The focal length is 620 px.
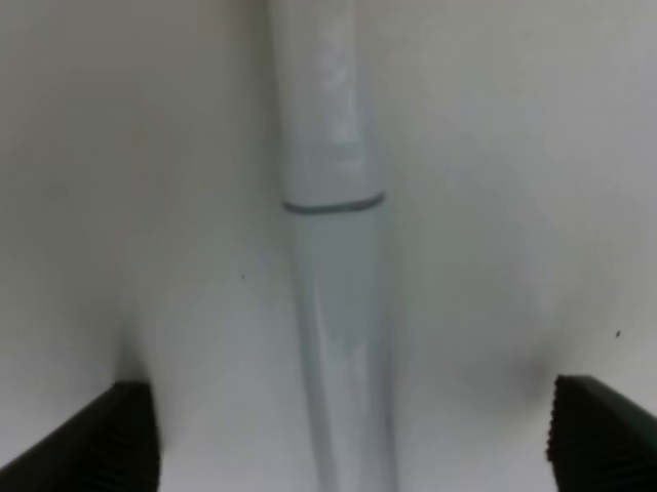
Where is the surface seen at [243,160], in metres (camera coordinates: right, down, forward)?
(-0.014, -0.014, 0.099)

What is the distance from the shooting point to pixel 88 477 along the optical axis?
0.09 m

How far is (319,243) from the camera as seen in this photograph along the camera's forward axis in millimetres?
105

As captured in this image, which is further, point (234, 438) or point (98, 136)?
point (234, 438)

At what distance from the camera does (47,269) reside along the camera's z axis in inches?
4.07

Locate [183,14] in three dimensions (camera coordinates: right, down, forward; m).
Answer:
(-0.021, -0.033, 0.089)

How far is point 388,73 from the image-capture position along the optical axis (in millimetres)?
94

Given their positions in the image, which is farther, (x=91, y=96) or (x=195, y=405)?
(x=195, y=405)

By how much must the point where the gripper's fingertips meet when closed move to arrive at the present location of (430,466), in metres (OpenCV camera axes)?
(0.016, 0.014, 0.002)

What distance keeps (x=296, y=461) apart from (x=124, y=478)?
0.114 ft

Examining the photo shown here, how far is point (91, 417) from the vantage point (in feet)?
0.34

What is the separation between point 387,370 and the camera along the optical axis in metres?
0.12

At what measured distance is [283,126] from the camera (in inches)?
3.82

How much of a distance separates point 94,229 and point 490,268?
67mm

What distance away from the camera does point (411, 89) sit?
0.10m

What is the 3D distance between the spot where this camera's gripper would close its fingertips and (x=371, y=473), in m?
0.02

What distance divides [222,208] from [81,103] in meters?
0.03

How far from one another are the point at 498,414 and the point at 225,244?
0.206 feet

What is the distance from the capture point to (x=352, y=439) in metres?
0.12

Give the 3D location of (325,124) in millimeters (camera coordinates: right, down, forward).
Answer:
(-1, -19, 96)

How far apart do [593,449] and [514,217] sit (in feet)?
0.13

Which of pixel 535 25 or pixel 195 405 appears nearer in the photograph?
pixel 535 25

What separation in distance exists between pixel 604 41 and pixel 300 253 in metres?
0.06

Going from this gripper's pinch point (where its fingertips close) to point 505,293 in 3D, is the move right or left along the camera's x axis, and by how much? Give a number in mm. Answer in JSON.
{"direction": "right", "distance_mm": 27}
